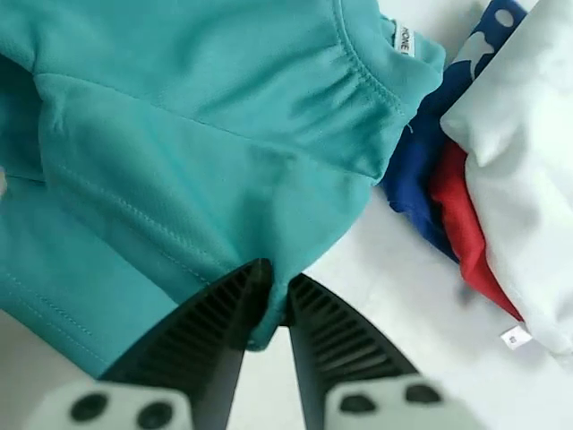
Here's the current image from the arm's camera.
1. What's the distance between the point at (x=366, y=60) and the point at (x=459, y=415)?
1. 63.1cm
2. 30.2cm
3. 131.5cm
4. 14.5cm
4.
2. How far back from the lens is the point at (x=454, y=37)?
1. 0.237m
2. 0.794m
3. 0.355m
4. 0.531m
1.
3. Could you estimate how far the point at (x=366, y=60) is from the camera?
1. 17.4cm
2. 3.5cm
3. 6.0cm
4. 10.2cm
1.
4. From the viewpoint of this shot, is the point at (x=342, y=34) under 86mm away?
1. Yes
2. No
2.
